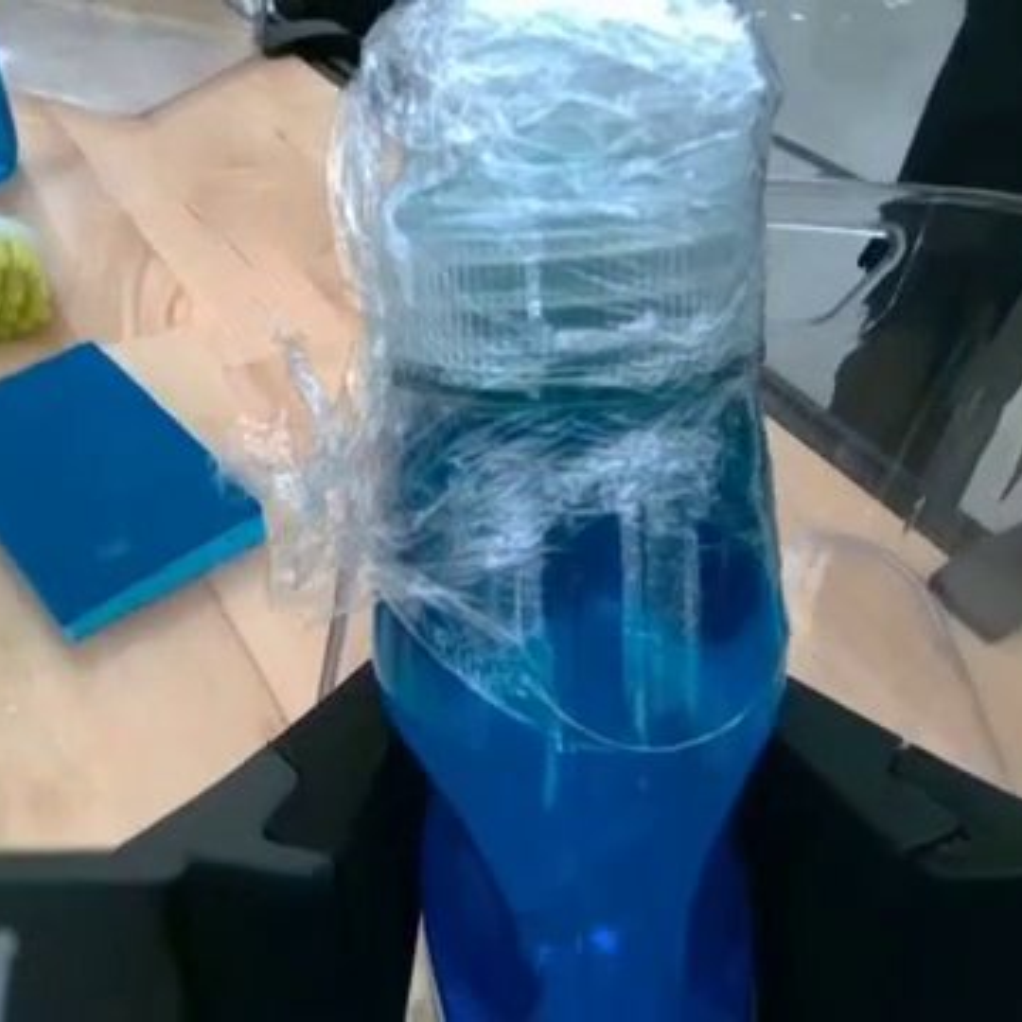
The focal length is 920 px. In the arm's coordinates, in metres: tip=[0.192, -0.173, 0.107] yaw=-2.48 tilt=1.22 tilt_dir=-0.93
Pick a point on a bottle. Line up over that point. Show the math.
Bottle: pixel (563, 540)
Where the gripper would land: (563, 680)
Offset right in the picture: about -0.006 m
Offset up in the picture: about -0.019 m, after correcting for the viewing angle (in raw pixels, the point is above the landing spot)
Picture right, in the arm's axes = (cos(yaw), sin(yaw)) = (cos(-2.48), sin(-2.48)) = (-0.789, -0.614)
Picture up, in the arm's axes = (-sin(yaw), cos(yaw)) = (0.614, -0.789)
Move = offset right * picture right + offset up * picture up = -0.006 * (-0.789, -0.614) + (-0.019) * (0.614, -0.789) = (-0.007, 0.019) m
New position = tip + move = (0.192, -0.173) + (-0.007, 0.019) = (0.185, -0.154) m
Length of the move = sqrt((-0.007)^2 + 0.019^2) = 0.02025 m
Lined up to begin with (within 0.02 m)? 0.02025 >= 0.02, so no
